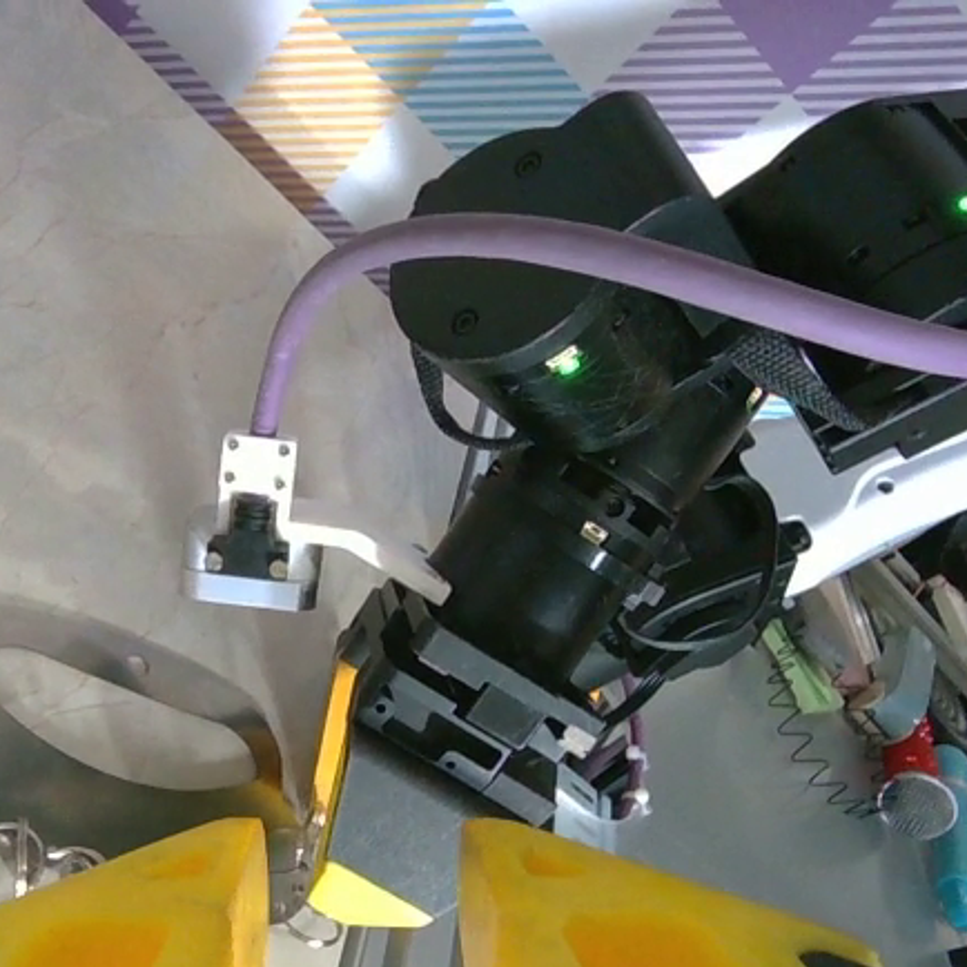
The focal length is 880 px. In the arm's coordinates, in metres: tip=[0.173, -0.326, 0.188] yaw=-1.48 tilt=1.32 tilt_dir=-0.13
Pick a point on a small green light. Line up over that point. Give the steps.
Small green light: pixel (569, 362)
Spot straight below the gripper: below the picture
Offset right in the picture ≈ 0.045 m
Offset up in the picture ≈ 0.117 m
Picture right, in the arm's axes = (cos(yaw), sin(yaw)) = (cos(-1.48), sin(-1.48)) = (0.091, -0.996)
Picture up, in the arm's axes = (-sin(yaw), cos(yaw)) = (0.996, 0.091)
Move = offset right × picture right + offset up × picture up = 0.045 × (0.091, -0.996) + 0.117 × (0.996, 0.091) = (0.121, -0.034) m
New position = tip + move = (0.173, -0.326) + (0.121, -0.034) = (0.294, -0.360) m
Length of the move = √(0.121² + (-0.034)²) = 0.126 m
Lined up before the move (within 0.02 m)? 0.126 ≥ 0.02, so no
